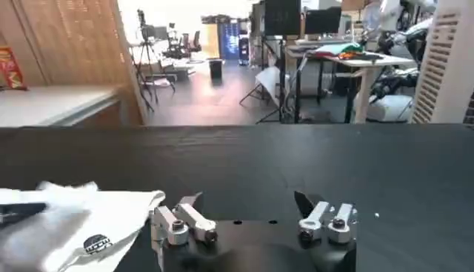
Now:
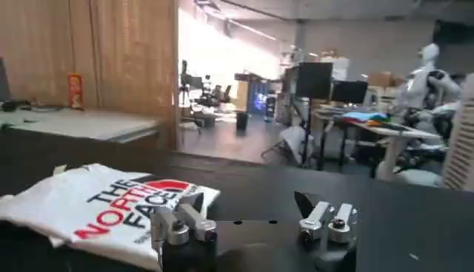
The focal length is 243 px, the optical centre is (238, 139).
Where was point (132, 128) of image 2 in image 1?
[88, 102]
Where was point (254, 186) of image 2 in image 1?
[211, 150]
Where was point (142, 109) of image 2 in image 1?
[97, 77]
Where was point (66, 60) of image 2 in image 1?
out of view
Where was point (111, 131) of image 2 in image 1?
[63, 110]
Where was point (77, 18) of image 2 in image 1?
out of view
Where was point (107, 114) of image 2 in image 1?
[60, 89]
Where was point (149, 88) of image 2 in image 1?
[99, 52]
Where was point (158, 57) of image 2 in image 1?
[99, 14]
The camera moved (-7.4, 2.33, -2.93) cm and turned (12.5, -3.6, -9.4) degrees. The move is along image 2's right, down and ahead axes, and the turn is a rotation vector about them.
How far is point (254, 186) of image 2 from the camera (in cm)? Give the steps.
In image 1: (211, 150)
Lens distortion: small
Without the rotation = (211, 150) rotated by (-12.5, 3.6, 9.4) degrees = (220, 201)
Parallax in x = 220 − 254 = -34 px
Pixels from centre = 220 − 238 = -18 px
Depth = (focal length × move right − pixels from centre × move ahead) ÷ parallax = (243 × (-7.4) − (-18) × (-2.93)) ÷ (-34) = (-1798.2 − 52.74) ÷ (-34) = -1850.94 ÷ (-34) = 54.4 cm
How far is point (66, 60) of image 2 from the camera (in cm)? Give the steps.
In image 1: out of view, so can't triangulate
Estimated depth ≈ 156.6 cm
